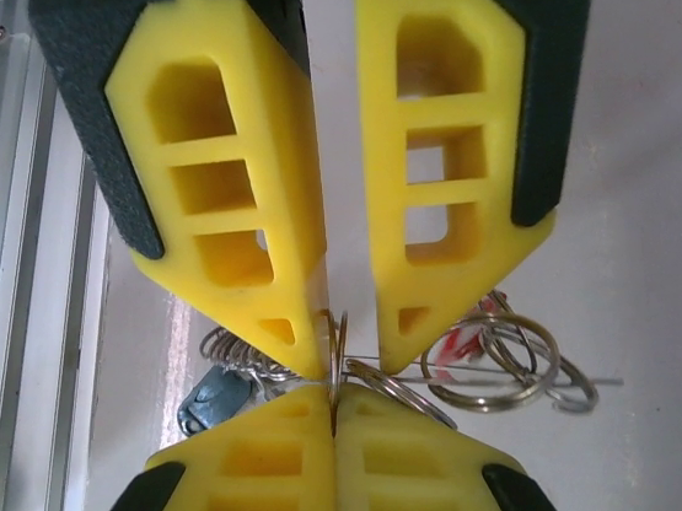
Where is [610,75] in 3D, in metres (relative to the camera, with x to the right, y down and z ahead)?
(0.143, -0.096, 0.255)

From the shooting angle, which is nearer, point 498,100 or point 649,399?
point 498,100

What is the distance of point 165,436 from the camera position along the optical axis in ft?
0.764

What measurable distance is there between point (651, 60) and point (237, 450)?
0.950 feet

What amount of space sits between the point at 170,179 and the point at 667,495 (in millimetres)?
260

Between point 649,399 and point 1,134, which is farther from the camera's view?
point 1,134

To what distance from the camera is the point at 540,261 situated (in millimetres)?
241

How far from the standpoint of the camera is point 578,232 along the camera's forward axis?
24.2 cm

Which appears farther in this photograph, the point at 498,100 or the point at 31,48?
the point at 31,48

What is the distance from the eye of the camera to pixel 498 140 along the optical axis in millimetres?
63

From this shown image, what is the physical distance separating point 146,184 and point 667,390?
253mm

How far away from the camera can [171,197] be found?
2.66 inches

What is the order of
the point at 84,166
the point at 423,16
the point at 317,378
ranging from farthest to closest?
the point at 84,166 > the point at 317,378 > the point at 423,16

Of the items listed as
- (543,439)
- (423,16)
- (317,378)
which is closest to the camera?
(423,16)

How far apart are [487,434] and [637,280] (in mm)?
104

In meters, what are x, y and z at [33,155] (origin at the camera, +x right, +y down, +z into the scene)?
(-0.170, -0.055, 0.258)

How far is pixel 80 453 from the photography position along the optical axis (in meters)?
0.233

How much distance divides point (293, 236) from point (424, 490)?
37 mm

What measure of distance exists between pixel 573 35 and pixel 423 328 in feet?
0.149

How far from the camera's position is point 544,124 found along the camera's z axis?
0.202 ft

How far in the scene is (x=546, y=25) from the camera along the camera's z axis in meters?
0.056

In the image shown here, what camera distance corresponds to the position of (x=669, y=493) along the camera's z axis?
0.223 meters

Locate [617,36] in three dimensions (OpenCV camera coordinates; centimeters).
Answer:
(14.9, -11.8, 25.8)
